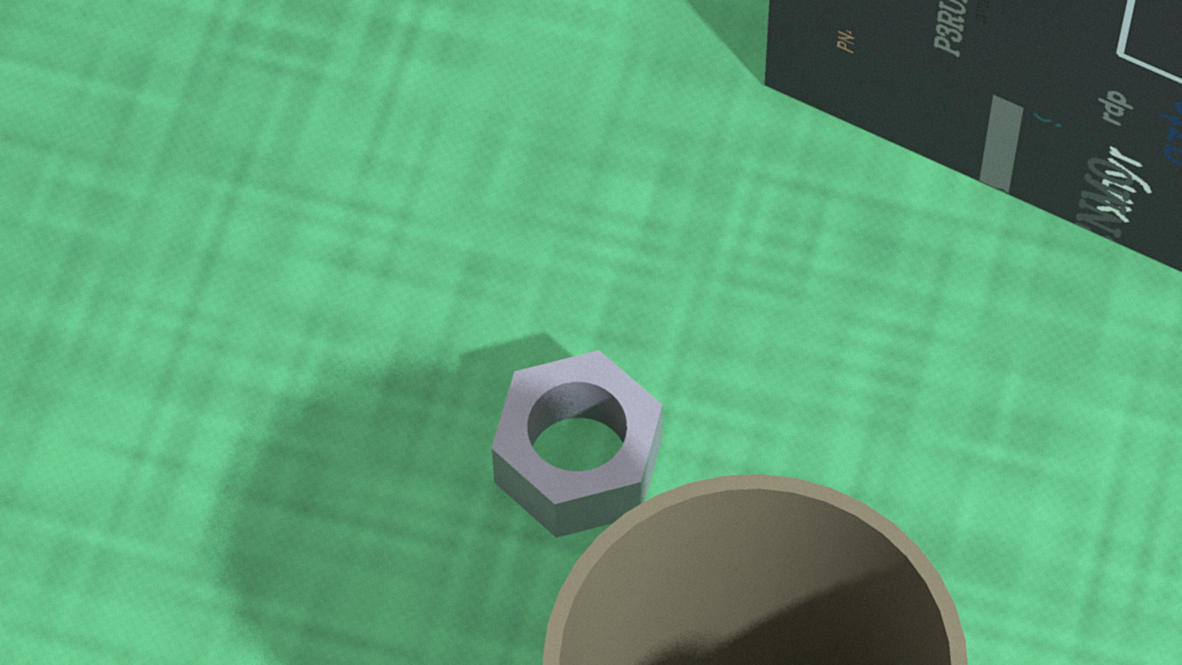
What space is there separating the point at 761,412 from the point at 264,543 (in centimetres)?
10.9

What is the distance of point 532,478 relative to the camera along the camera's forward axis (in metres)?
0.766

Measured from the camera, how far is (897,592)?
26.96 inches

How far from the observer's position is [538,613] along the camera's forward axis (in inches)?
30.33

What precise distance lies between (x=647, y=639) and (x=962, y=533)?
0.096 metres

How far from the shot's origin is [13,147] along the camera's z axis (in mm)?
825

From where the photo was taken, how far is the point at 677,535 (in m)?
0.689

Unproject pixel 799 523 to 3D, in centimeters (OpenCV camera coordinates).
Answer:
(3.9, 3.6, 68.8)

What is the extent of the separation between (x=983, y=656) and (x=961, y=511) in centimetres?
3.3

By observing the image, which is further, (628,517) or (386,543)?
(386,543)

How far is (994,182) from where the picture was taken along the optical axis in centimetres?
81.4

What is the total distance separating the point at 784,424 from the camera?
0.790 m

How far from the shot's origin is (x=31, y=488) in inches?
30.92

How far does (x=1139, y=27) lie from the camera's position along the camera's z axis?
2.416 ft

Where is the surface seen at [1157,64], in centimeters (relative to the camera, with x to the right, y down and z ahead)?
(11.4, -5.4, 74.4)

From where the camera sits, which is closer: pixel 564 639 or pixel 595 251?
pixel 564 639

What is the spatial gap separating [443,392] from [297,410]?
1.24 inches

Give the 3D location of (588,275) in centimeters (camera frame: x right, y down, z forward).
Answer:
(0.0, -1.2, 80.8)

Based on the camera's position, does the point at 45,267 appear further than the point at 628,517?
Yes

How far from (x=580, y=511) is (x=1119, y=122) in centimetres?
13.8
